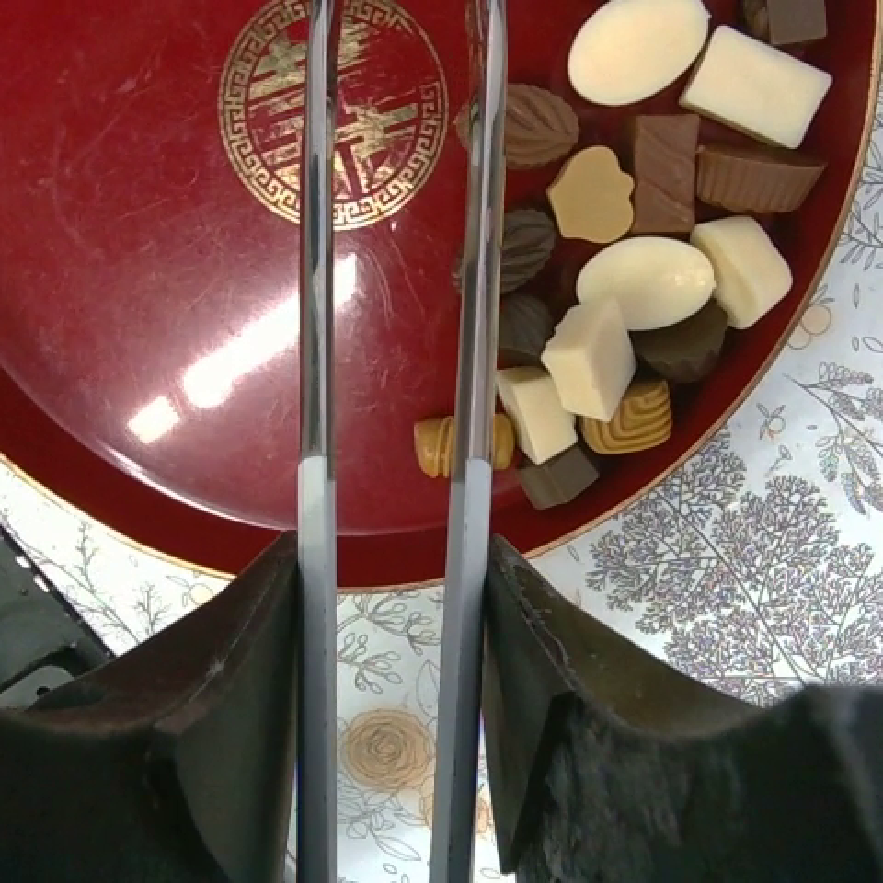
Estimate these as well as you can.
Q: Using the wrist camera's axes, express the position of the chocolate @ (648, 278) relative to the red plate @ (70, 276) as left/right, up/down and forward/back distances.
1. right by 18.3 cm / down by 0.6 cm / back by 2.3 cm 2. left by 18.3 cm / down by 0.6 cm / back by 2.3 cm
A: 1
Q: Is the chocolate @ (648, 278) too wide for the fingers, given they open to 6 cm?
1. Yes 2. No
A: 2
